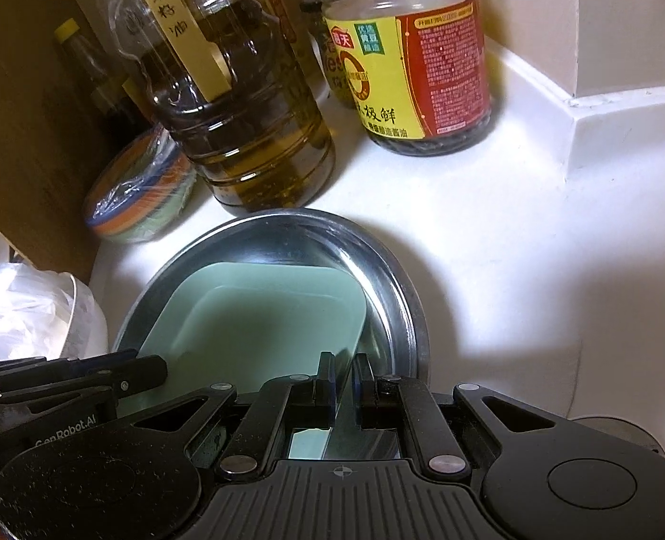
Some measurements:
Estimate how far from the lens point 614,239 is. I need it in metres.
Roughly 0.174 m.
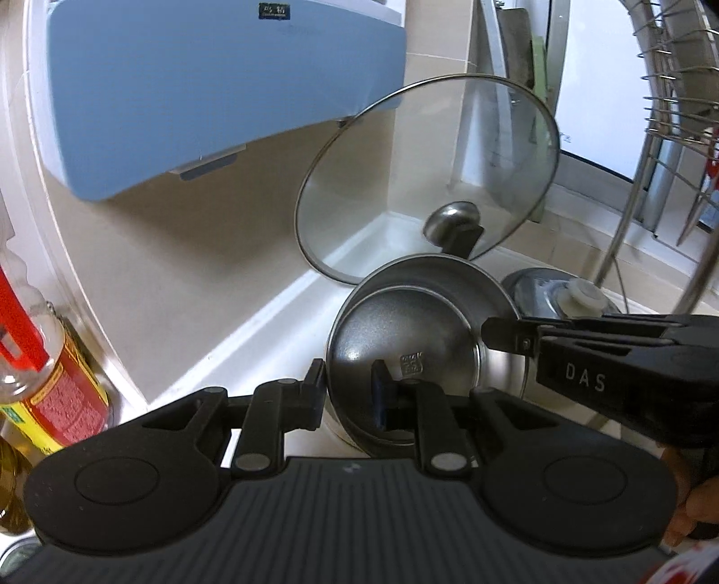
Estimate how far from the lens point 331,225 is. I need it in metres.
Roughly 0.422 m.
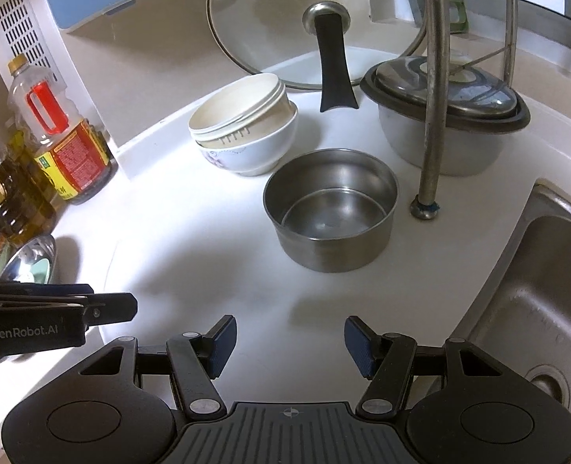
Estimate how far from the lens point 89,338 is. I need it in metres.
Roughly 0.253 m.
